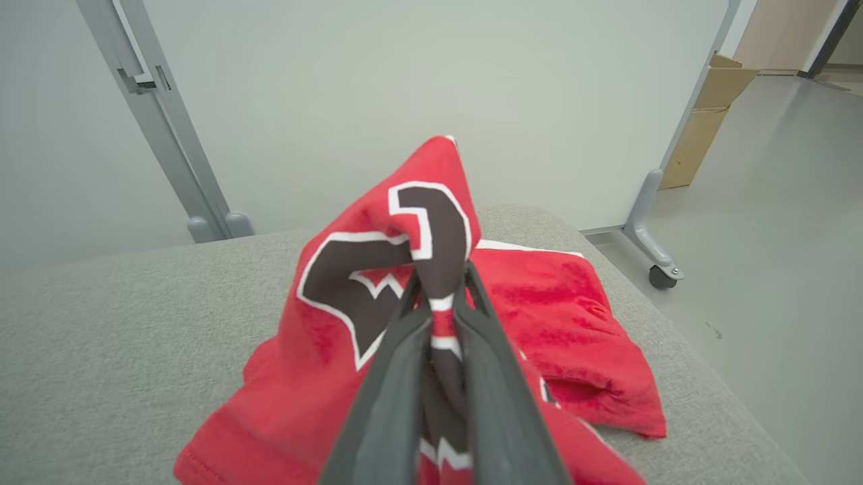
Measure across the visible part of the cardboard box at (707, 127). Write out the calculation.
Real size ≈ 45.0 cm
Edge pixels: (683, 185), (736, 61)
Size in the image = √((736 − 683)² + (185 − 61)²) = 135 px
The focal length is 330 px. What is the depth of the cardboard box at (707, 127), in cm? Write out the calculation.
Depth = focal length × real size ÷ size in the image = 330 × 45.0 ÷ 135 = 110.0 cm
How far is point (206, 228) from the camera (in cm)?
64.4
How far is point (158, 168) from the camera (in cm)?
56.3
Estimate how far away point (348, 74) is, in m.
0.54
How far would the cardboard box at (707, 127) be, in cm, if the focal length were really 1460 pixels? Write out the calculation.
Depth = focal length × real size ÷ size in the image = 1460 × 45.0 ÷ 135 = 486.7 cm
